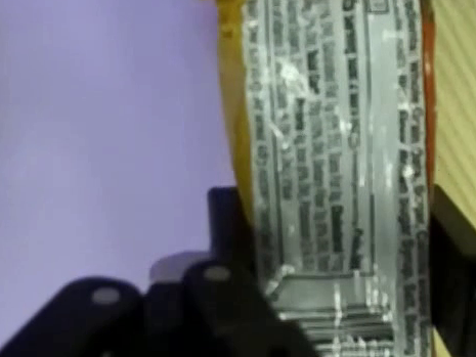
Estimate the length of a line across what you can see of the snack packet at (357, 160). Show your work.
True span ≈ 3.8 cm
Edge pixels: (233, 160), (433, 161)
Span in pixels = √((433 - 233)² + (161 - 160)²) = 200 px
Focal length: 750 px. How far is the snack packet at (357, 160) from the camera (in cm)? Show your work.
Depth = focal length · true span / span in pixels = 750 · 3.8 / 200 = 14.2 cm
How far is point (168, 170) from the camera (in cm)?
21.7
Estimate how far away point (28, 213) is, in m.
0.22
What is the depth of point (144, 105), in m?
0.21
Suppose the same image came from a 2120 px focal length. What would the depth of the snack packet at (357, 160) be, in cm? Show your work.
Depth = focal length · true span / span in pixels = 2120 · 3.8 / 200 = 40.3 cm
